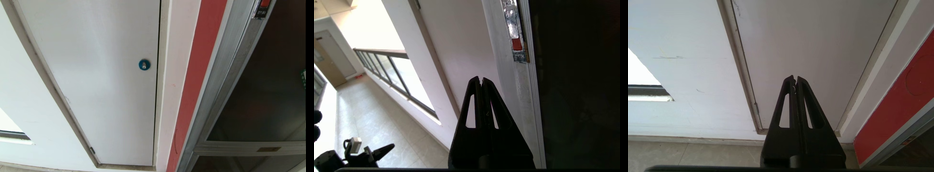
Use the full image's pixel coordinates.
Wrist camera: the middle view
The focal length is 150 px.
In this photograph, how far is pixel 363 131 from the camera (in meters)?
2.951

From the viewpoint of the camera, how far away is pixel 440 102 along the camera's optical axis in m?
1.184

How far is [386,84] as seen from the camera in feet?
11.077

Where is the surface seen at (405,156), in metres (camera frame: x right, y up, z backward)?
(-0.830, -0.949, -2.059)

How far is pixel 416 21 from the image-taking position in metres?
0.819

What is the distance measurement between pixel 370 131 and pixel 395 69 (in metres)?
1.471

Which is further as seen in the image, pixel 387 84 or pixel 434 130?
pixel 387 84

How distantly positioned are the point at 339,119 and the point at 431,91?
395.4 centimetres

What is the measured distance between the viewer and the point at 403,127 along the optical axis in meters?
2.641

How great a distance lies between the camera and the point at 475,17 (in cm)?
53.8

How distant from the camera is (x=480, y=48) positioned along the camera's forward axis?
1.952 ft

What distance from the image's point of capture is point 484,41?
56.1cm

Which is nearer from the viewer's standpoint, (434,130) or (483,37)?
(483,37)

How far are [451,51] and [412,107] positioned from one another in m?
1.752

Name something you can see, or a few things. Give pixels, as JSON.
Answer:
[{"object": "door", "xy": [577, 95]}]

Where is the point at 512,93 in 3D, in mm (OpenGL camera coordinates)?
(74, -12, -253)

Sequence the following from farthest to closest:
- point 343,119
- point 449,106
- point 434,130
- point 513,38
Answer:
point 343,119, point 434,130, point 449,106, point 513,38

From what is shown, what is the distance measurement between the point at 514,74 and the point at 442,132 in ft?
4.921
